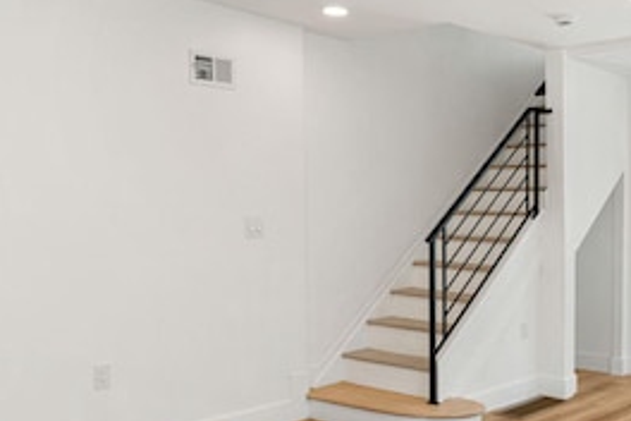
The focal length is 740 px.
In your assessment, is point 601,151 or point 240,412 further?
point 601,151

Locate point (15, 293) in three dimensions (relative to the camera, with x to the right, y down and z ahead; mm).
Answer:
(-1491, 431, 4134)

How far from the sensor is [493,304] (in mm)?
5320

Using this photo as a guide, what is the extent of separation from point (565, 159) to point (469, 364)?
5.72 feet

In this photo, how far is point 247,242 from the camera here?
507 cm

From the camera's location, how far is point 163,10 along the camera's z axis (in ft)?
15.4

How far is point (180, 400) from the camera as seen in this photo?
15.5 feet

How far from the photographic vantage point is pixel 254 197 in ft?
16.8

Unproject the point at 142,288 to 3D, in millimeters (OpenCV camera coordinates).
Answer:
(-975, 461, 4585)

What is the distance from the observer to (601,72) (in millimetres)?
6039

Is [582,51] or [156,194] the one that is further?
[582,51]

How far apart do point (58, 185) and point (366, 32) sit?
2431 millimetres

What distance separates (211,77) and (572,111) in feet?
8.99

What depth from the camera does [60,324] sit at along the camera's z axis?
4274 mm

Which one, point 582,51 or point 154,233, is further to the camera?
point 582,51

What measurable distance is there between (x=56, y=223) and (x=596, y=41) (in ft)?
12.6

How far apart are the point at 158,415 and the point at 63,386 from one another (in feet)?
2.01

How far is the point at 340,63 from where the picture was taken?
5.70 m

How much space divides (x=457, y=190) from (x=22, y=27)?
12.6 ft

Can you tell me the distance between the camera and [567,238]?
5.50 metres

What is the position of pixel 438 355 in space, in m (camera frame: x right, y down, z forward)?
(0.85, 0.99, 5.00)
